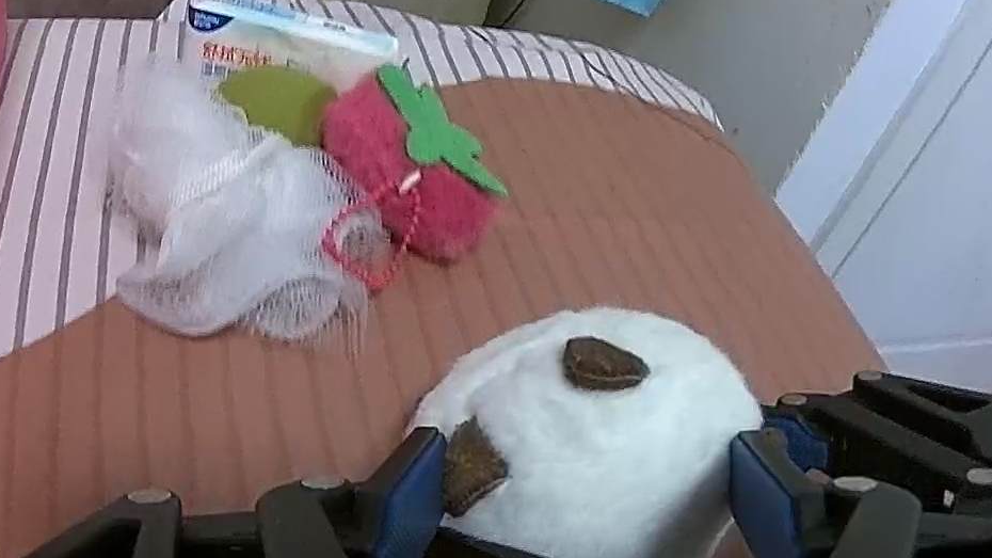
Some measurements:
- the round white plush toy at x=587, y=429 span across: 0.062 m.
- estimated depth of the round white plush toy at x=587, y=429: 0.146 m.
